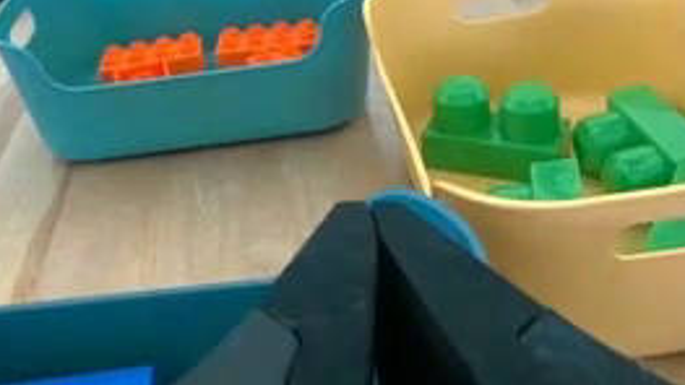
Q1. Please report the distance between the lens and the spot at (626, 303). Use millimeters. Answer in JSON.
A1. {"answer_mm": 267}

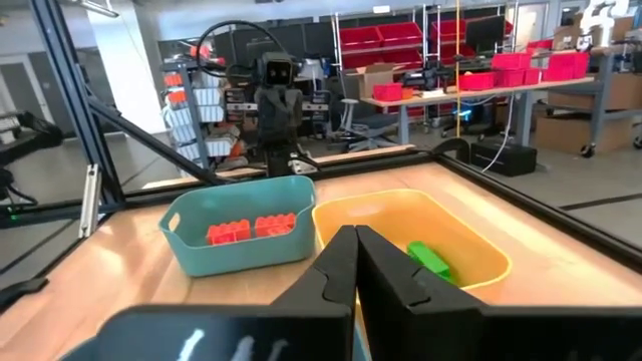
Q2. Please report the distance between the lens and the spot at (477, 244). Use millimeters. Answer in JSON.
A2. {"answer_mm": 291}

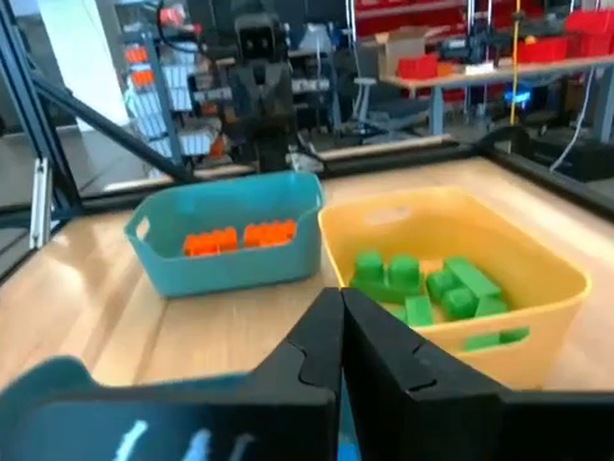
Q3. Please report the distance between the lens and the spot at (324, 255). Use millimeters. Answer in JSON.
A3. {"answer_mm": 454}

